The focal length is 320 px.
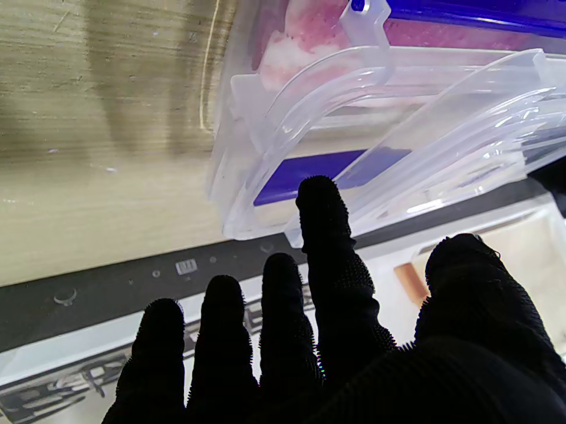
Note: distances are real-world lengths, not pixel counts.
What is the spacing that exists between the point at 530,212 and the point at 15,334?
99.6 cm

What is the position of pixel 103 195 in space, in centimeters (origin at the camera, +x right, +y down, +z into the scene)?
(-12.8, -1.2, 24.1)

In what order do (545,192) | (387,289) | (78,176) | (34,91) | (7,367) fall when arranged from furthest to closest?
1. (545,192)
2. (387,289)
3. (7,367)
4. (78,176)
5. (34,91)

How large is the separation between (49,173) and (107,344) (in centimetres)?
26.8

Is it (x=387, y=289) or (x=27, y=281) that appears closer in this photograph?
(x=27, y=281)

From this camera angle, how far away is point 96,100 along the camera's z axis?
5.98 inches

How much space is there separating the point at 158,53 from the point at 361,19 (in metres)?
0.091

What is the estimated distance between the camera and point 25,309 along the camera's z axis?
0.377 metres

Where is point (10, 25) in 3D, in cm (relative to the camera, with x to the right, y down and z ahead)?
(-8.9, -6.1, 11.1)

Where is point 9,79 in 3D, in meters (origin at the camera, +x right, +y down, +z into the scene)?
(-0.104, -0.051, 0.130)

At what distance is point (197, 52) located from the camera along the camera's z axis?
0.463ft

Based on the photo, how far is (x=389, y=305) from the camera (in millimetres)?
573

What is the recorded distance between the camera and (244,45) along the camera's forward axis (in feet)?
0.453

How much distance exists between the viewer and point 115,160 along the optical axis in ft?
0.663

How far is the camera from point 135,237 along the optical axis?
353 millimetres

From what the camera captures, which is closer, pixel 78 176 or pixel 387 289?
pixel 78 176

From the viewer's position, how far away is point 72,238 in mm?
305

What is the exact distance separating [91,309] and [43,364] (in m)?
0.068

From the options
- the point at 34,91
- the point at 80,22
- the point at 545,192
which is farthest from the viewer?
the point at 545,192

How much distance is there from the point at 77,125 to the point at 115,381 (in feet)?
1.059

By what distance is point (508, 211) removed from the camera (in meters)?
0.735

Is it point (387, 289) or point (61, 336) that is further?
point (387, 289)

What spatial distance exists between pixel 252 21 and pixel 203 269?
1.277 feet
